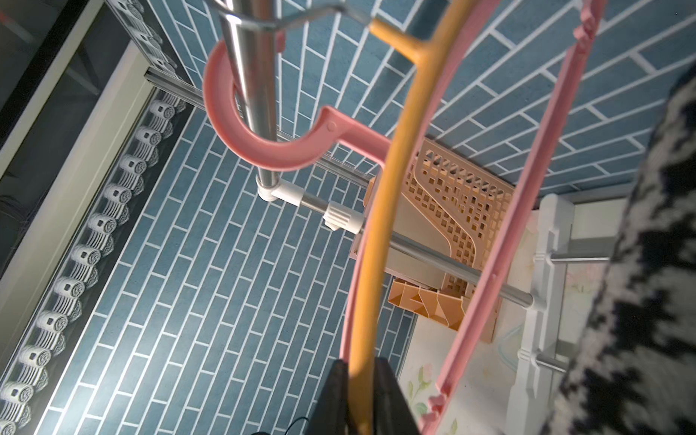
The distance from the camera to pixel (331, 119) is 16.0 centimeters.
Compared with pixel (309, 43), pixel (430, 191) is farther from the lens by 7.3 centimeters.
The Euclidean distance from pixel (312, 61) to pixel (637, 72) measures 42.1 centimeters.
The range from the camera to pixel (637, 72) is 25.8 centimeters.
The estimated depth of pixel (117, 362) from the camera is 63.1 centimeters.
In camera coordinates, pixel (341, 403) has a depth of 6.9 centimeters.
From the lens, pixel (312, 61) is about 44.6 centimeters away.
